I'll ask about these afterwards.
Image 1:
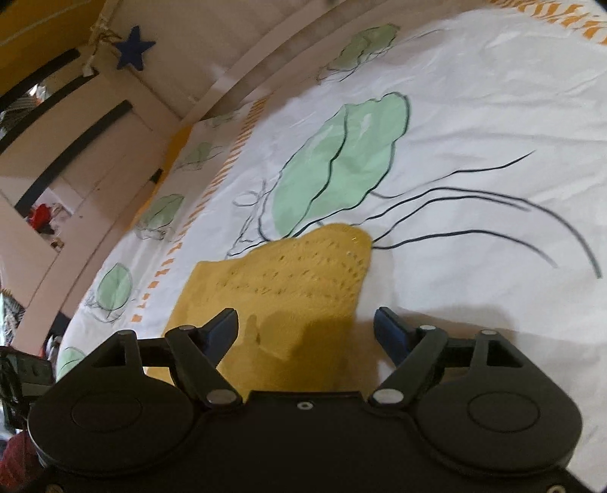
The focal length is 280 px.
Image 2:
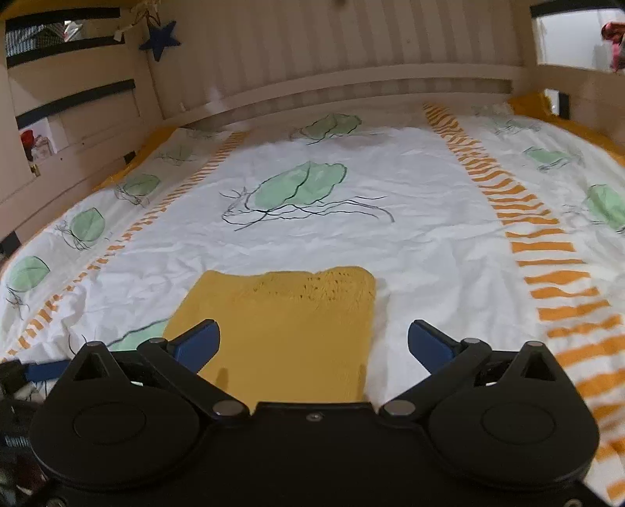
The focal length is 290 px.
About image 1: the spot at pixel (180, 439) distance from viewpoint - 4.0cm
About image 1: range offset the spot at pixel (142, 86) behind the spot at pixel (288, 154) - 62.3cm
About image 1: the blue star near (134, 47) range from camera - 89.2cm
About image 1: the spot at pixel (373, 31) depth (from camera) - 62.2cm
